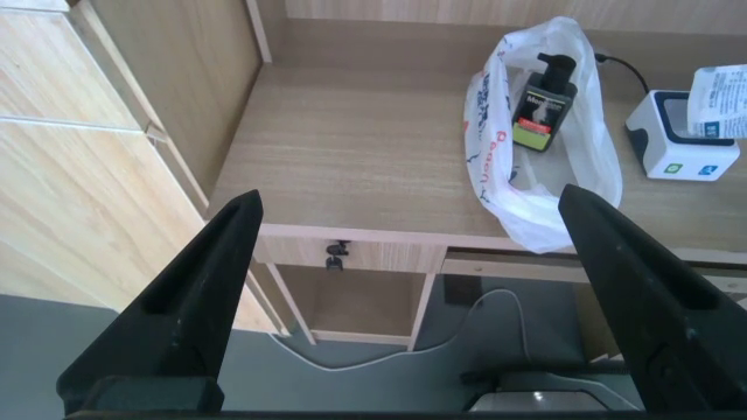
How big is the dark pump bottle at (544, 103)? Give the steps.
True size: about 12.8 cm
Edges: (526, 146), (565, 56)
Size in the image = sqrt((565 - 526)^2 + (146 - 56)^2) = 98 px
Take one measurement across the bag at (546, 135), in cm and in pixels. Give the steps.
True size: about 17.0 cm
Edges: (465, 154), (603, 123)
Size in the image = sqrt((603 - 465)^2 + (154 - 123)^2) = 141 px
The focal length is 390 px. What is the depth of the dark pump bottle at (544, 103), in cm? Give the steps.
Distance from the camera = focal length * true size / size in the image = 390 * 12.8 / 98 = 50.9 cm
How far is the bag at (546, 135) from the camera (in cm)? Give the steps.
Distance from the camera = focal length * true size / size in the image = 390 * 17.0 / 141 = 47.0 cm
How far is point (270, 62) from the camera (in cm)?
66.9
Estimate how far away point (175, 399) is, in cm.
6.4
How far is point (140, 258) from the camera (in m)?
0.72
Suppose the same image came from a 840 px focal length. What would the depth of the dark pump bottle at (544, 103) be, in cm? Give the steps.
Distance from the camera = focal length * true size / size in the image = 840 * 12.8 / 98 = 109.7 cm
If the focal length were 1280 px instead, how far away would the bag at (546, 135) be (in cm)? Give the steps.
Distance from the camera = focal length * true size / size in the image = 1280 * 17.0 / 141 = 154.3 cm
